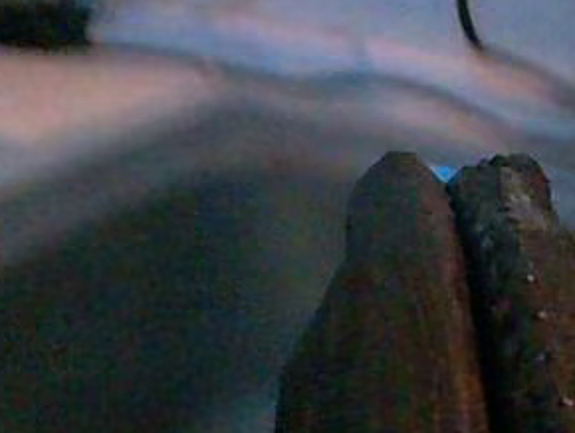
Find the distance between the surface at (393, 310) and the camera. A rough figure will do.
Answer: Somewhere near 7 cm.
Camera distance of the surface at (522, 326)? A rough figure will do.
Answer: I'd estimate 6 cm.
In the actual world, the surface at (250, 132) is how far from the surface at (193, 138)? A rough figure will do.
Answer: approx 4 cm
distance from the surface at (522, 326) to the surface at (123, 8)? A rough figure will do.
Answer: Roughly 55 cm in a straight line.
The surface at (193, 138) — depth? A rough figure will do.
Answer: About 43 cm.
